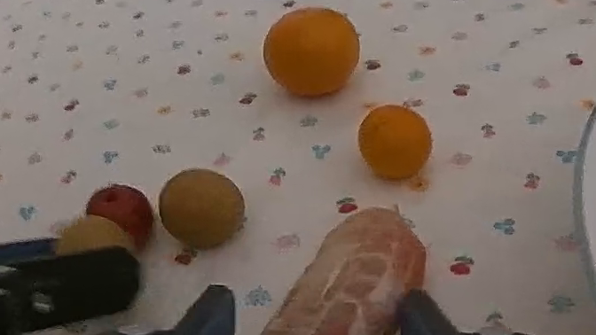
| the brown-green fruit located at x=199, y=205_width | 0.027 m. |
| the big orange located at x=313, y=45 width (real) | 0.039 m. |
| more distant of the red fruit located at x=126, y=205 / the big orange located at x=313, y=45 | The big orange. |
